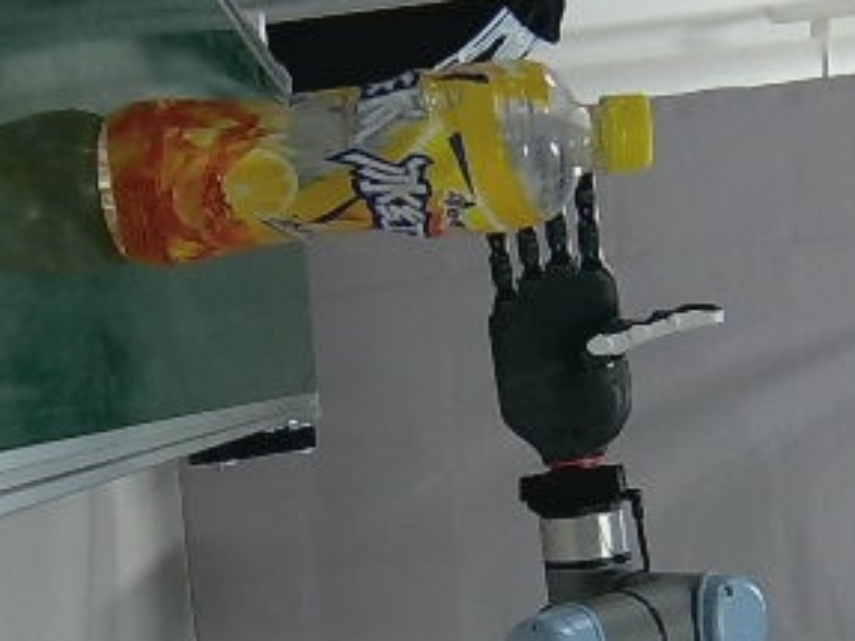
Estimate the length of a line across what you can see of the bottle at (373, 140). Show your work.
Physical size ≈ 5.5 cm
Edges: (369, 88), (381, 228)
Apparent size = √((381 - 369)² + (228 - 88)²) = 141 px
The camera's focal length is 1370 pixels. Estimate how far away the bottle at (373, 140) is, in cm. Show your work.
Distance = focal length · physical size / apparent size = 1370 · 5.5 / 141 = 53.4 cm
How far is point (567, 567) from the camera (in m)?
1.111
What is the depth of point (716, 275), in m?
1.421
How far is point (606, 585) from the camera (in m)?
1.094
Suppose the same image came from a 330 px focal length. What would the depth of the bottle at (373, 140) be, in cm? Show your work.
Distance = focal length · physical size / apparent size = 330 · 5.5 / 141 = 12.9 cm
